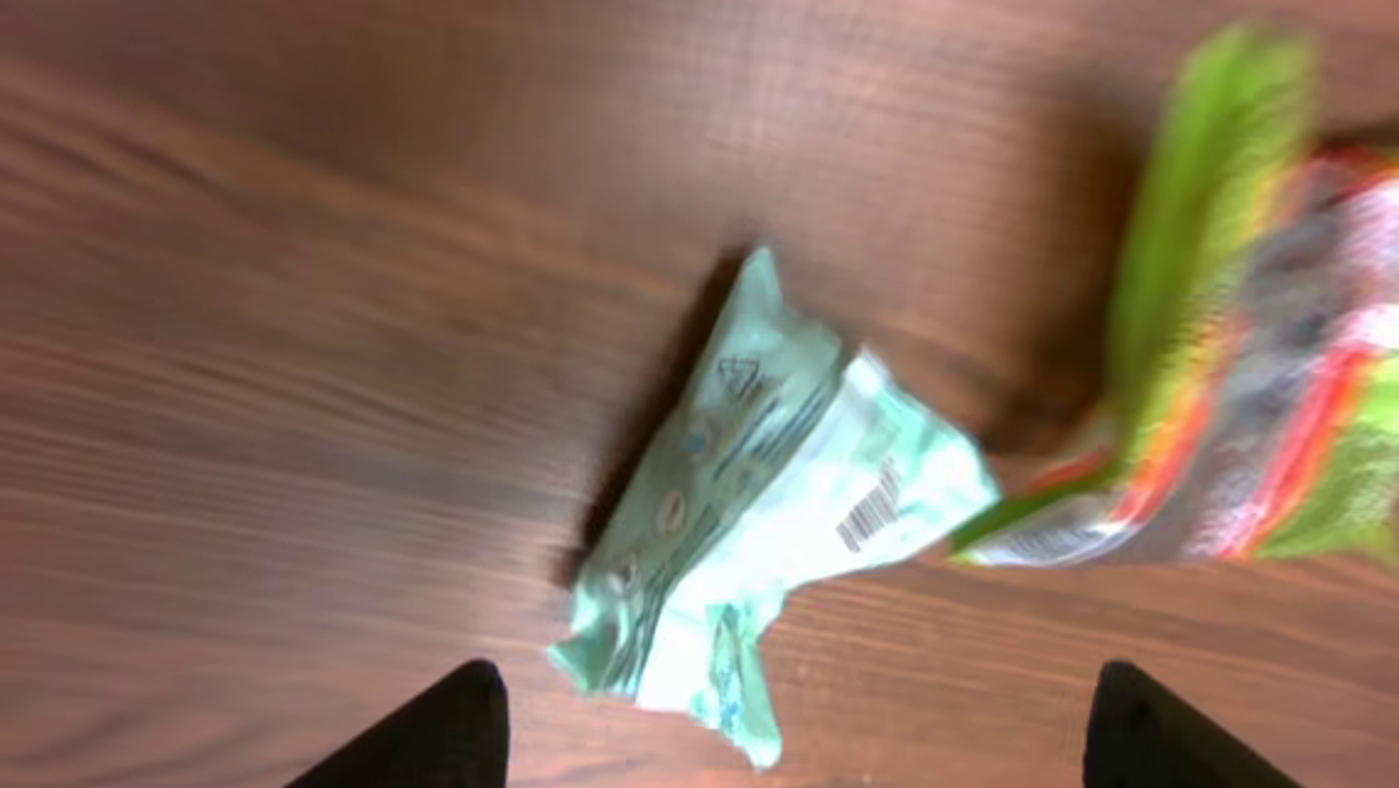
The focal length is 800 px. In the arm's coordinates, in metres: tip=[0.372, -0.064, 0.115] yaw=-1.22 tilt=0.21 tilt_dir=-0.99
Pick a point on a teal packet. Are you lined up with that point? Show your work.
Teal packet: at (762, 511)
Where the gripper would land: (695, 389)
Gap right in the image ~ 0.011 m
Gap up in the image ~ -0.019 m
Image right, in the arm's axes = (cos(yaw), sin(yaw)) = (cos(-1.22), sin(-1.22)) = (0.344, -0.939)
Image up, in the arm's axes = (-sin(yaw), cos(yaw)) = (0.939, 0.344)
Move = gap right * image right + gap up * image up = 0.011 * (0.344, -0.939) + (-0.019) * (0.939, 0.344) = (-0.014, -0.017) m
Goal = tip + move = (0.372, -0.064) + (-0.014, -0.017) = (0.358, -0.081) m
Length of the move = sqrt((-0.014)**2 + (-0.017)**2) = 0.022 m
Lined up (within 0.02 m)? 0.022 >= 0.02, so no
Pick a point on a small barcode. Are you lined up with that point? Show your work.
Small barcode: at (862, 506)
Where the gripper would land: (695, 389)
Gap right in the image ~ 0.036 m
Gap up in the image ~ -0.024 m
Image right, in the arm's axes = (cos(yaw), sin(yaw)) = (cos(-1.22), sin(-1.22)) = (0.344, -0.939)
Image up, in the arm's axes = (-sin(yaw), cos(yaw)) = (0.939, 0.344)
Move = gap right * image right + gap up * image up = 0.036 * (0.344, -0.939) + (-0.024) * (0.939, 0.344) = (-0.010, -0.042) m
Goal = tip + move = (0.372, -0.064) + (-0.010, -0.042) = (0.362, -0.106) m
Length of the move = sqrt((-0.010)**2 + (-0.042)**2) = 0.043 m
Lined up (within 0.02 m)? 0.043 >= 0.02, so no
